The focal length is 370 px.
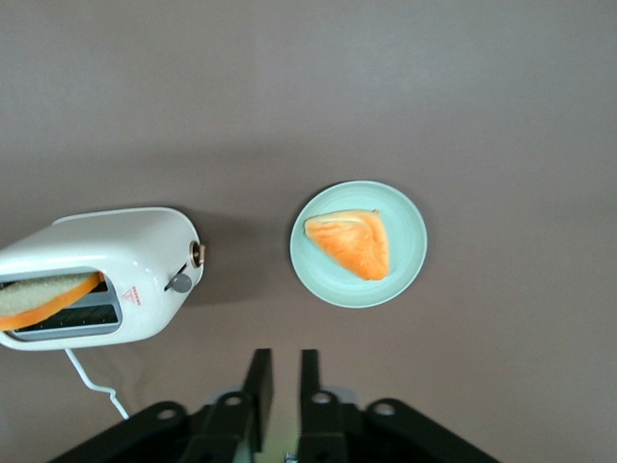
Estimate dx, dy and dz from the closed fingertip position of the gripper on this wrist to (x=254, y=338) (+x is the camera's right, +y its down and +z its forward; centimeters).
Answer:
(-8.8, 12.5, 47.3)

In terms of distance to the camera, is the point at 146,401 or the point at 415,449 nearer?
the point at 415,449

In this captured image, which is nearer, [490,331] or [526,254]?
[526,254]

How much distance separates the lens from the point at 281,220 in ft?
1.83

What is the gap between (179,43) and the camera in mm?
479

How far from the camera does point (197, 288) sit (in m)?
0.60

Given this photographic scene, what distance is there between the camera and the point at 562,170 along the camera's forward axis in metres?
0.53

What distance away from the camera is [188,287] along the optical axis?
0.45 meters

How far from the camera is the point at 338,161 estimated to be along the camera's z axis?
528mm

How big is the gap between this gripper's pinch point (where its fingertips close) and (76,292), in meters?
0.35

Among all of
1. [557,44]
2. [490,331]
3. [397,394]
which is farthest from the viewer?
[397,394]

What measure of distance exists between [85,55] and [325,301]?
485 mm

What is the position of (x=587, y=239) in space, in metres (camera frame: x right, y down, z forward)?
(0.421, 0.011, 0.564)

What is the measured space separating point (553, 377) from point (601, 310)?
145 millimetres

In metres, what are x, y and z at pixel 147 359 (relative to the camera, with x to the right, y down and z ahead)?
(-0.288, 0.222, 0.645)

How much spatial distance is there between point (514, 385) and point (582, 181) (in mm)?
369

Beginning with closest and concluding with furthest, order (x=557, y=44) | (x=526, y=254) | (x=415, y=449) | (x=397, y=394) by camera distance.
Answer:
1. (x=415, y=449)
2. (x=557, y=44)
3. (x=526, y=254)
4. (x=397, y=394)

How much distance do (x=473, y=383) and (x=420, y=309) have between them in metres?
0.19

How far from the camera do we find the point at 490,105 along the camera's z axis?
0.50 m

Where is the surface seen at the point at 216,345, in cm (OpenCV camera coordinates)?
(-16.5, 19.4, 63.3)

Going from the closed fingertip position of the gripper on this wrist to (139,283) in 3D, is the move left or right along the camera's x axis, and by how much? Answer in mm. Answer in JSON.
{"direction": "left", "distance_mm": 185}

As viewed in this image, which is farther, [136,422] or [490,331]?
[490,331]

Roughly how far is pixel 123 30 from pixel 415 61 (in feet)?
1.24

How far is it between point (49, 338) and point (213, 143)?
0.32 metres

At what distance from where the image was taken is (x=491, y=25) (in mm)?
469

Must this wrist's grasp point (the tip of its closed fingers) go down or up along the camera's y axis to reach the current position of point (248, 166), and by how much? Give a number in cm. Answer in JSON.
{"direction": "up", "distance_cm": 14.8}

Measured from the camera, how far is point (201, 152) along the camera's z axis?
526 millimetres
